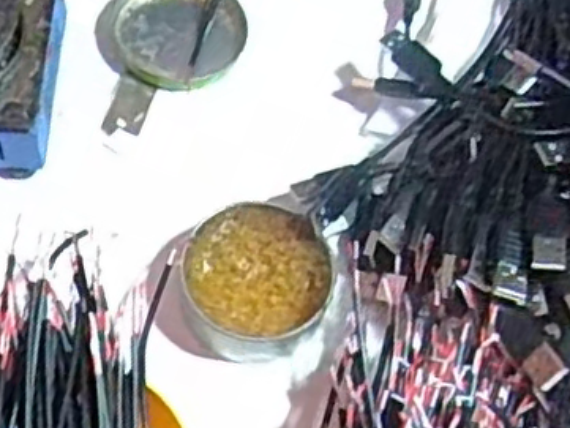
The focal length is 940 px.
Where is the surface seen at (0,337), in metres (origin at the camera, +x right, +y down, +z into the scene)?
(-0.105, 0.045, 0.340)

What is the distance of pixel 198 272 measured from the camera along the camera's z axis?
15.51 inches

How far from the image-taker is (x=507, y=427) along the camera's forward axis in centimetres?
34.8

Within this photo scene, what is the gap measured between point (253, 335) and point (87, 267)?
7.3 centimetres

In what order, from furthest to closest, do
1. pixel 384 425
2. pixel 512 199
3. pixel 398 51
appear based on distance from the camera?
1. pixel 398 51
2. pixel 512 199
3. pixel 384 425

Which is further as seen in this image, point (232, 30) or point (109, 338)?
point (232, 30)

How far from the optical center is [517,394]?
352 millimetres

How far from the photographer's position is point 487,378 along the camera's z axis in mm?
351

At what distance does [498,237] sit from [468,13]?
0.534ft

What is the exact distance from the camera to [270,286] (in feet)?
1.31

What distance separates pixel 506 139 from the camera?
400 mm

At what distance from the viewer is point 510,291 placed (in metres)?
0.35

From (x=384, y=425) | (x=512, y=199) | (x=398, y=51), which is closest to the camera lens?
(x=384, y=425)

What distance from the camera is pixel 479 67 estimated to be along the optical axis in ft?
1.47

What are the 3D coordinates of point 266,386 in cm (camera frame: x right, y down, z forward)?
(-0.8, 7.3, 39.3)

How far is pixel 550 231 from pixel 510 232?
0.047 feet

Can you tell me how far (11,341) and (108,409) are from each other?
44mm

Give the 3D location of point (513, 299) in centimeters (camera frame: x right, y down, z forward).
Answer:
(8.5, 3.2, 35.4)

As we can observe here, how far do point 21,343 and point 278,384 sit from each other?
0.366 ft

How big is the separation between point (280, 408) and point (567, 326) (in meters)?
0.12

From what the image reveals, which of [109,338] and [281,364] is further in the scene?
[281,364]

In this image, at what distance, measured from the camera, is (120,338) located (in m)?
0.35

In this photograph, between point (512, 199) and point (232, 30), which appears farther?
point (232, 30)
